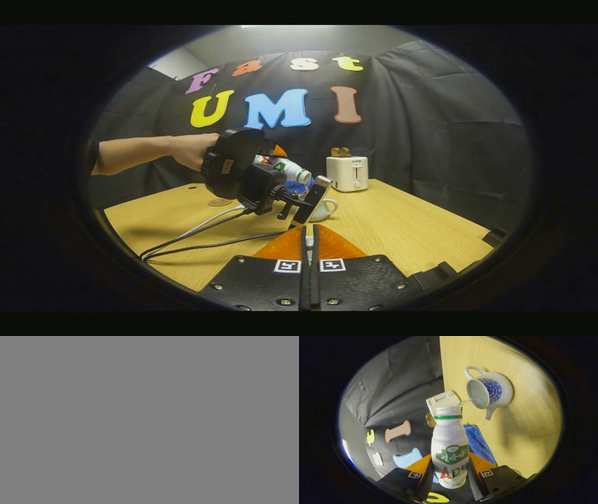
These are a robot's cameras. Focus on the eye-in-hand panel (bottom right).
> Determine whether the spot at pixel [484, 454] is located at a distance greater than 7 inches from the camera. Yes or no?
yes
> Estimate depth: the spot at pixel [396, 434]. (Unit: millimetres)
Depth: 542 millimetres.
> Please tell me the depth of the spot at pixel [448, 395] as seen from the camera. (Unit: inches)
Estimated at 16.2 inches.
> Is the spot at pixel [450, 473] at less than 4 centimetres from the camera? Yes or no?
no
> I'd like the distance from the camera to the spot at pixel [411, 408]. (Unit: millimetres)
Roughly 663 millimetres from the viewpoint.
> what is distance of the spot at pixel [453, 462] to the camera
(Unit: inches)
Roughly 3.4 inches.
